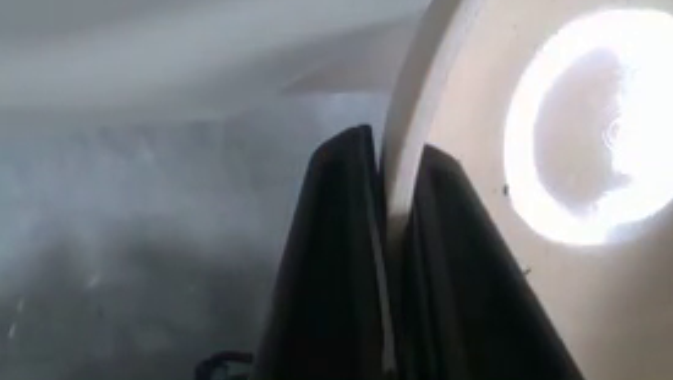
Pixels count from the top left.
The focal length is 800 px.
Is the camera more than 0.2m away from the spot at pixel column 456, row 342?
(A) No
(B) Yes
(A) No
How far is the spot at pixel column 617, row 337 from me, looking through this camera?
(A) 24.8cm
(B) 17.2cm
(B) 17.2cm
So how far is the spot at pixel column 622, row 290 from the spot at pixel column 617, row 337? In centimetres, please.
1.0cm.
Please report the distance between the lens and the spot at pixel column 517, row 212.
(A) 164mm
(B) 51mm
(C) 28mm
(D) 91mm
(A) 164mm
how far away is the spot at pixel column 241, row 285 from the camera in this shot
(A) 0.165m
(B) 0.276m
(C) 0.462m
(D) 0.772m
(D) 0.772m
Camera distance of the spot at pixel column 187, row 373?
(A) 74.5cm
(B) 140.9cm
(A) 74.5cm
